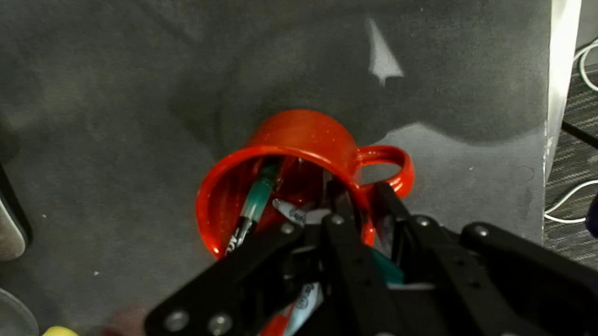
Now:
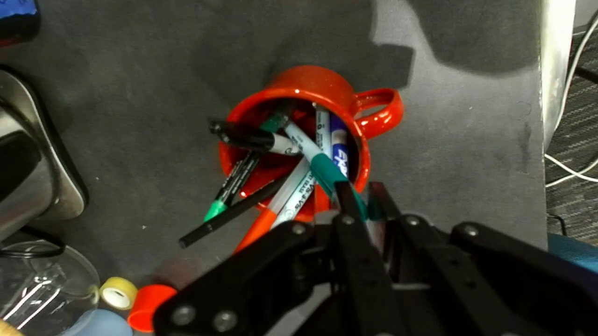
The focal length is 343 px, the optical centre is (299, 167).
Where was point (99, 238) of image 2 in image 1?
[42, 282]
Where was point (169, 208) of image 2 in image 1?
[128, 253]
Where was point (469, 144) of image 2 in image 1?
[467, 206]
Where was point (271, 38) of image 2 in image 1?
[259, 78]
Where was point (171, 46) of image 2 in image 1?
[143, 78]
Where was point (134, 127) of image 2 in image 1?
[93, 162]
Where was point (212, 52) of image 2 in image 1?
[190, 88]
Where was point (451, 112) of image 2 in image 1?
[450, 171]
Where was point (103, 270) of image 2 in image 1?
[43, 318]
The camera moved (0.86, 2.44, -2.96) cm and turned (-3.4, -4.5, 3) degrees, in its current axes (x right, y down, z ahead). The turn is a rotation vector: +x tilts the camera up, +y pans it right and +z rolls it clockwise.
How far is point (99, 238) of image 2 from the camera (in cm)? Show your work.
Match in image 1: (42, 282)
Lens distortion: small
Without the rotation = (42, 282) rotated by (3.4, 4.5, -3) degrees = (91, 266)
Shift in y = 266 - 238 = 28 px
Pixels from centre = 266 - 167 = 99 px
Depth = (focal length * move down - pixels from centre * move ahead) / shift = (343 * 2.44 - 99 * (-2.96)) / 28 = (836.92 - (-293.04)) / 28 = 1129.96 / 28 = 40.4 cm
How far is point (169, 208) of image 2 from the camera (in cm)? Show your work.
Match in image 1: (128, 253)
Lens distortion: small
Without the rotation = (128, 253) rotated by (3.4, 4.5, -3) degrees = (166, 237)
Shift in y = 237 - 208 = 29 px
Pixels from centre = 237 - 167 = 70 px
Depth = (focal length * move down - pixels from centre * move ahead) / shift = (343 * 2.44 - 70 * (-2.96)) / 29 = (836.92 - (-207.2)) / 29 = 1044.12 / 29 = 36.0 cm
